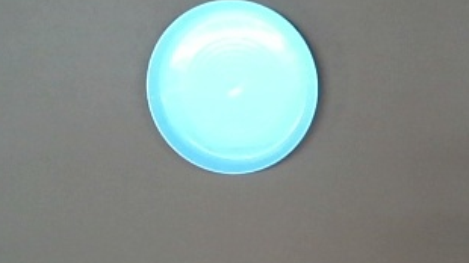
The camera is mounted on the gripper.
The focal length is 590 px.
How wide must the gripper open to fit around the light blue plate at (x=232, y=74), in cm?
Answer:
18.2 cm
